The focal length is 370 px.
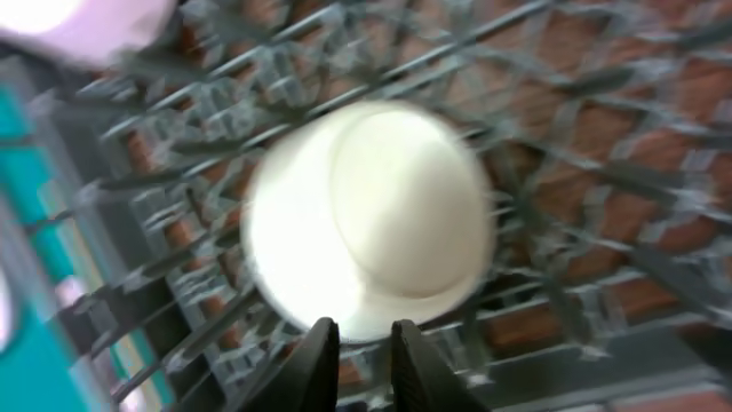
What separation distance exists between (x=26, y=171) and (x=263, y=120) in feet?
0.778

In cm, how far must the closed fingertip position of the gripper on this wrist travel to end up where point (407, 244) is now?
6.3

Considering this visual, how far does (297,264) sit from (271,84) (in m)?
0.146

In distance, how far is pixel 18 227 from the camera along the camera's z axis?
0.679 feet

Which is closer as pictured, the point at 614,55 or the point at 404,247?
the point at 404,247

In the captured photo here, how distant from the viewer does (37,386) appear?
14.61 inches

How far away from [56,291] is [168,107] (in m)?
0.136

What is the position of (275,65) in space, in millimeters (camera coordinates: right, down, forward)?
(-57, -91, 242)

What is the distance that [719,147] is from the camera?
197 mm

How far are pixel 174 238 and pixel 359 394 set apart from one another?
0.190 m

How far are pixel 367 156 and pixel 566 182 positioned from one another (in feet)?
0.456

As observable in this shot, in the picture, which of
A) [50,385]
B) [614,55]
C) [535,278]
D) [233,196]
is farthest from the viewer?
[50,385]

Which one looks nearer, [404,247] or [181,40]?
[404,247]

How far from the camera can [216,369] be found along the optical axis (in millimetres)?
290

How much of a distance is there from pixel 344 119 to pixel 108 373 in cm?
21.2

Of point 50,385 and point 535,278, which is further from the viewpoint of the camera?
point 50,385

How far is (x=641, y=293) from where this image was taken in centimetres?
22.9

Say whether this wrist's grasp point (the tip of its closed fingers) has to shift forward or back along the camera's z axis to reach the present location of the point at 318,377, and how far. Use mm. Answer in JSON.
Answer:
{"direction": "back", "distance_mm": 23}

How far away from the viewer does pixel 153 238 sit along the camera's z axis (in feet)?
0.927

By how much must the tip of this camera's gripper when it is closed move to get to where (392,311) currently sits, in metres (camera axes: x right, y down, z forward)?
(0.012, 0.007, 0.050)

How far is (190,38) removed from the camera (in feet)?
0.817

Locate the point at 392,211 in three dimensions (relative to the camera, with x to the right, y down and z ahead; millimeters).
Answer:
(12, 3, 151)

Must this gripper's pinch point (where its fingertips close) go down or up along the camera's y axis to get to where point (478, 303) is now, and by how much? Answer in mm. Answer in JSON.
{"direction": "down", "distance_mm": 32}

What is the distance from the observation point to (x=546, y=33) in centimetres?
20.9

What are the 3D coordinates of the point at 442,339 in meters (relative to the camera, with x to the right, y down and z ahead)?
(0.054, 0.092, 0.253)

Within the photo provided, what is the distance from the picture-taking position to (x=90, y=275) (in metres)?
0.238

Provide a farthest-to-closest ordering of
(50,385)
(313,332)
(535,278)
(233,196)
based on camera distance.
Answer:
(50,385)
(233,196)
(535,278)
(313,332)
